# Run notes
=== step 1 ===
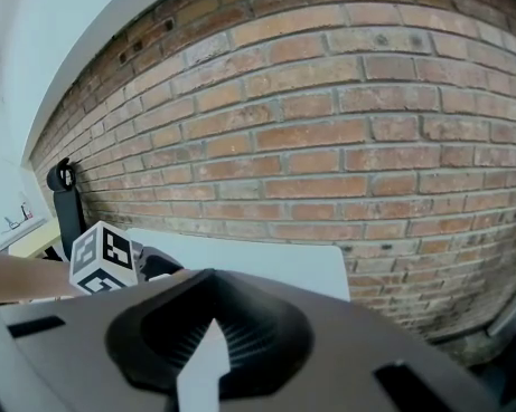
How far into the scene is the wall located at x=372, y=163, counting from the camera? 0.321 m
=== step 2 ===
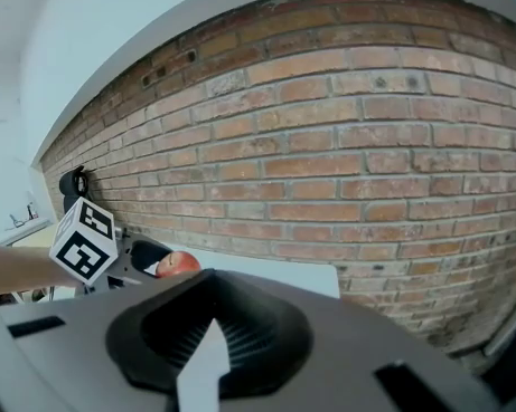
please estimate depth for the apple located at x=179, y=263 0.243 m
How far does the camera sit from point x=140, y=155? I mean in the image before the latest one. 0.438 m
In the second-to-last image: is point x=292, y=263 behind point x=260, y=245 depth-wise no
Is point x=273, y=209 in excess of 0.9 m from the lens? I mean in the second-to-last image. no
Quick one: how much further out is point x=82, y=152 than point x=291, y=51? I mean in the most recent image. 0.309 m
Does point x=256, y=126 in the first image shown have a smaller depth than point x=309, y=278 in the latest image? yes
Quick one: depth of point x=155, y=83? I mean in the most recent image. 0.383 m
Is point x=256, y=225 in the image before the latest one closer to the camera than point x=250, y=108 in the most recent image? no
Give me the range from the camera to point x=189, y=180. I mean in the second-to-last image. 0.439 m
